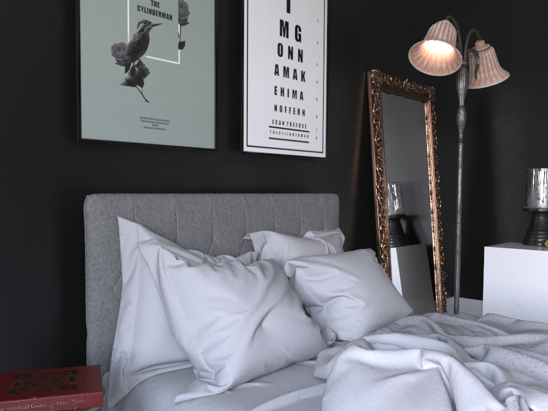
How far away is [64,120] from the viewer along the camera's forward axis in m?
2.36

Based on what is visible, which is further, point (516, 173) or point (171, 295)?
point (516, 173)

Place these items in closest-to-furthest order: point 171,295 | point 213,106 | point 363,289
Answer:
point 171,295
point 363,289
point 213,106

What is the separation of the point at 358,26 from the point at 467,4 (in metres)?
1.77

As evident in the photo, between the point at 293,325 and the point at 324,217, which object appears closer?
the point at 293,325

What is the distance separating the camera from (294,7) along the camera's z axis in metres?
3.39

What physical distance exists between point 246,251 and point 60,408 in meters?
1.46

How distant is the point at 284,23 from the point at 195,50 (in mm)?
733

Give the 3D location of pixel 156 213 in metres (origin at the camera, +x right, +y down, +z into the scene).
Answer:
(-0.53, 0.03, 2.52)

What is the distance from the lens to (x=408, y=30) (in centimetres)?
453

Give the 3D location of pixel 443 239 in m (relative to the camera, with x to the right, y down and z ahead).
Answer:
(1.54, 0.31, 5.12)

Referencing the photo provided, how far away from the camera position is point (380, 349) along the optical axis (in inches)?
72.5

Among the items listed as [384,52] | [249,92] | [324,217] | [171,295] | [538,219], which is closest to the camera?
[171,295]

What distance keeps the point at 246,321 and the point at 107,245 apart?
0.68 meters

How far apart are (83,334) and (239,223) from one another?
937mm

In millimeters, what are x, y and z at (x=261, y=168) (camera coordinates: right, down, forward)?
(-71, -214, 3283)

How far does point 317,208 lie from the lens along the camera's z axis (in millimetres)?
3418

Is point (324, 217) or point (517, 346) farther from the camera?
point (324, 217)

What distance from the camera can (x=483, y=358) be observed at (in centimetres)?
211

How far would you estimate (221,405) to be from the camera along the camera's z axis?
6.24 feet

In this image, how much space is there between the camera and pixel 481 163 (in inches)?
202

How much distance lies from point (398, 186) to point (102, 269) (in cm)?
260

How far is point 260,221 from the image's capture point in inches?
119
